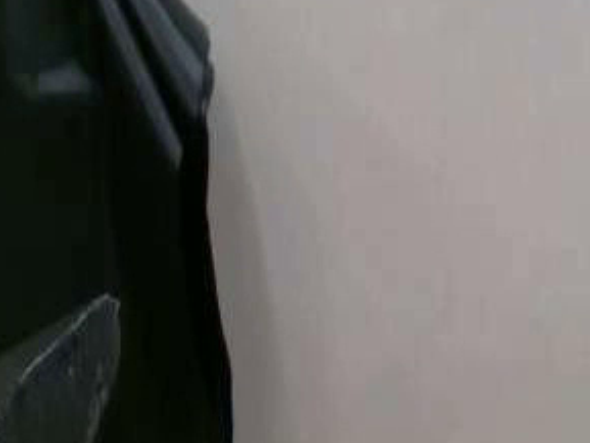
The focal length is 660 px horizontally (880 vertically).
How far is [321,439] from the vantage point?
1.725 ft

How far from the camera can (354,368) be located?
0.515 meters

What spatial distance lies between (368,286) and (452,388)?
0.092 meters

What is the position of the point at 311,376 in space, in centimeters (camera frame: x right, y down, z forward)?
(1.3, 9.2, 51.8)

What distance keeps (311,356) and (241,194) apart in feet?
0.353

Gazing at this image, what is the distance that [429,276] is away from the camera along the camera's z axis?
49.9 centimetres

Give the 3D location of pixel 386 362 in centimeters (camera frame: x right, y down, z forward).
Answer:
(7.1, 8.2, 51.2)

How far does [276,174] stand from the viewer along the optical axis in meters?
0.494

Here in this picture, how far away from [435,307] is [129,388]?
230 millimetres

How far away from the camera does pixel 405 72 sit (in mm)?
477

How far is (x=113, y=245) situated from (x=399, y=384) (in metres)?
0.230

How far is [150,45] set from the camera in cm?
40.4

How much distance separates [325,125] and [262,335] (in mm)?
130

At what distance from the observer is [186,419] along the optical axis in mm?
443

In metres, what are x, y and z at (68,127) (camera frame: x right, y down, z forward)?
(-0.140, -0.043, 0.423)

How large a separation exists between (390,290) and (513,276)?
9.3 centimetres

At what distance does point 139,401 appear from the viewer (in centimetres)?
46.4

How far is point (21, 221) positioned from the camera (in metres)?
0.438
